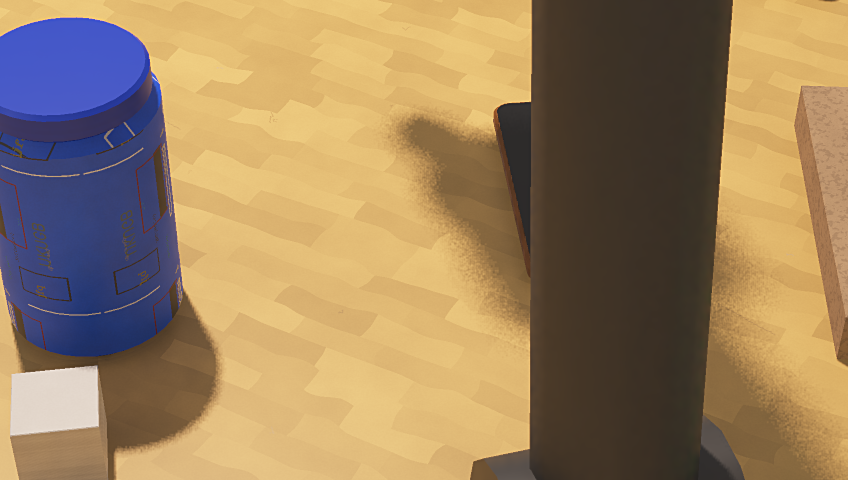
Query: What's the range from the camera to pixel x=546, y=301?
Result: 21.9in
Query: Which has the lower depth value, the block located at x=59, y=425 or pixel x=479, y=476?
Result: Pixel x=479, y=476
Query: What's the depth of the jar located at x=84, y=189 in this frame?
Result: 31.1in
